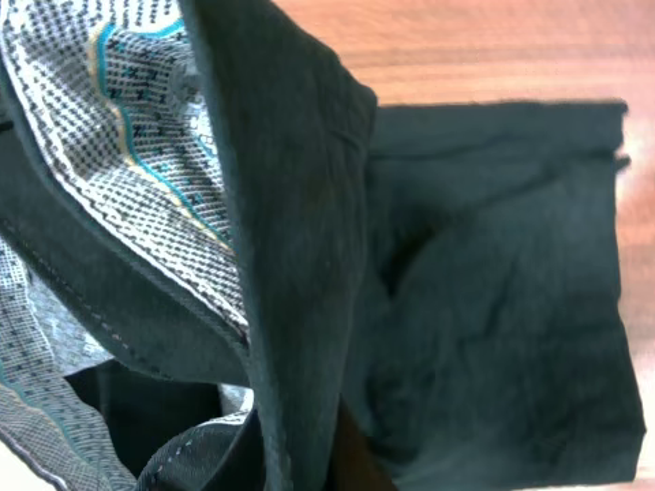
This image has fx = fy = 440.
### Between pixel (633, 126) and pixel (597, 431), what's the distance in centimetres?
Looks like 25.3 cm.

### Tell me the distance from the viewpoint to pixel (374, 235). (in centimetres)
About 34.9 cm from the camera.

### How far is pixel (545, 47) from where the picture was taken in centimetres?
Its depth is about 36.4 cm.

